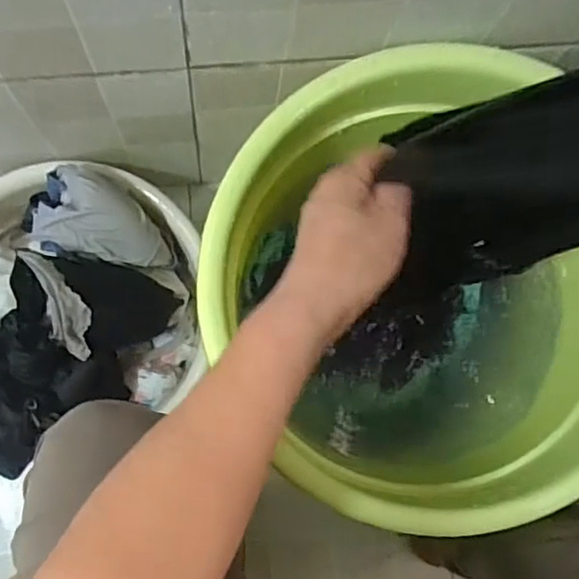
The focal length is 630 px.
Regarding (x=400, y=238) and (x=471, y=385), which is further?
(x=471, y=385)

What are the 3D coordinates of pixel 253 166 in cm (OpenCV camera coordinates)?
(-2.9, -9.0, 49.1)

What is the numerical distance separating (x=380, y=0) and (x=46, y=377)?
431 millimetres

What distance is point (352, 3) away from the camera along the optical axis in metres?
0.47

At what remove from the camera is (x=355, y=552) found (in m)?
0.79

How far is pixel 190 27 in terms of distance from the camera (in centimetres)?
47.5

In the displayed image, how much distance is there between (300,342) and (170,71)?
0.30m

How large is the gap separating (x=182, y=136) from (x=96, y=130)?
0.09 m

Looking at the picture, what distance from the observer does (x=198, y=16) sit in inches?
18.23

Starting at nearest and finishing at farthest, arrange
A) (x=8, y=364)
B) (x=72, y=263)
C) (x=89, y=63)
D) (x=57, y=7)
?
1. (x=57, y=7)
2. (x=89, y=63)
3. (x=8, y=364)
4. (x=72, y=263)

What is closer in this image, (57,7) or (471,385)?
(57,7)

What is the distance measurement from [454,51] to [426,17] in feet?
0.11

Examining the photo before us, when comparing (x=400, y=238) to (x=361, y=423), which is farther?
(x=361, y=423)

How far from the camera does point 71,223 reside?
0.61 meters

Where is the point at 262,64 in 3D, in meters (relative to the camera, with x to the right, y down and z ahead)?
(-0.025, -0.178, 0.541)

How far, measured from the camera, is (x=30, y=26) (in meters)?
0.45

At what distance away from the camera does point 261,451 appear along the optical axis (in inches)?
12.32

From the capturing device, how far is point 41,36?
18.29 inches

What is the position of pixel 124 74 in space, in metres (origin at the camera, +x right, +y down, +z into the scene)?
(-0.136, -0.171, 0.528)

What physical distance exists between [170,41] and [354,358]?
1.024ft

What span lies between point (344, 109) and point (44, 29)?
0.23m

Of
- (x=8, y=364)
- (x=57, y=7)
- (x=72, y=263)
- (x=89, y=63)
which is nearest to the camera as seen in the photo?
(x=57, y=7)

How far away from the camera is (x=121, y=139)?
64.6 centimetres
